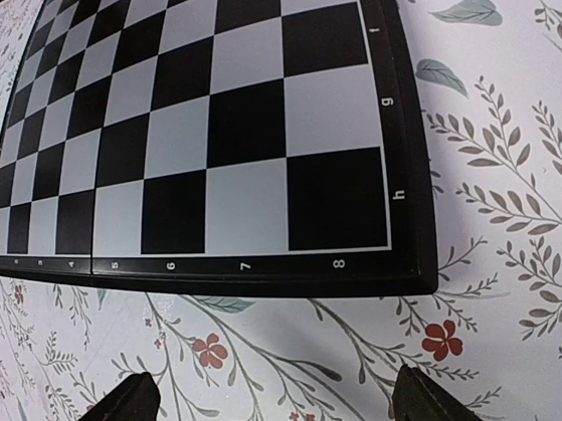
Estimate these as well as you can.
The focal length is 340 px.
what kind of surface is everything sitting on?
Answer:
White surface with a floral and leaf print
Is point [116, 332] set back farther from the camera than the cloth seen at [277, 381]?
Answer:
Yes
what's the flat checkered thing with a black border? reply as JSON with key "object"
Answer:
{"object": "chessboard"}
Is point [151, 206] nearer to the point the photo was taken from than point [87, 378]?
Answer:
Yes
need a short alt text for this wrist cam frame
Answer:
A black and white chessboard lies on a floral-patterned surface, with dark gripper tips at the bottom edge.
